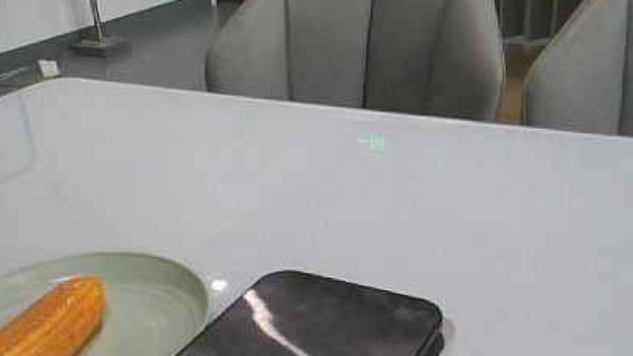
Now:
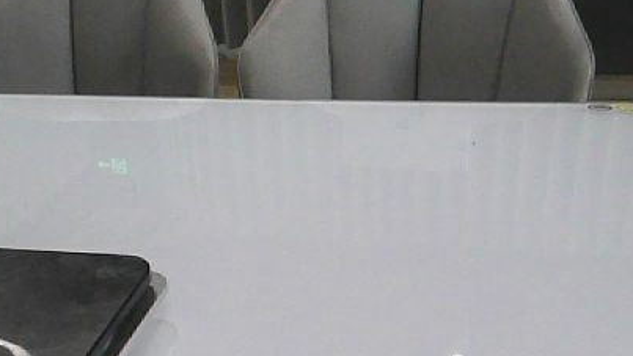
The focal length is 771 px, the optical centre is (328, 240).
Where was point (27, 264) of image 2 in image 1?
[336, 294]
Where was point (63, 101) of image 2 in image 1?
[363, 116]
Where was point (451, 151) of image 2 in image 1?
out of view
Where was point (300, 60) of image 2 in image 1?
[591, 83]
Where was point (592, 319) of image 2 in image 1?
out of view
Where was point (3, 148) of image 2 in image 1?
[308, 160]
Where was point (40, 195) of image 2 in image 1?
[338, 213]
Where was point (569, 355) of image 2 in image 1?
out of view
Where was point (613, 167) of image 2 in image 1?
out of view
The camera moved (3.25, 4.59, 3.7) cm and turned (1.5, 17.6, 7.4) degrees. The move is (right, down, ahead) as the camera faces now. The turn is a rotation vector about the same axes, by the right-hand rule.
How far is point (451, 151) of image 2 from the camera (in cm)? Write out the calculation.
Same point in image 1: out of view, so can't triangulate
Depth ≈ 72.8 cm
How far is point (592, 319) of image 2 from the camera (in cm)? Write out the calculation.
Same point in image 1: out of view, so can't triangulate
Depth ≈ 47.0 cm
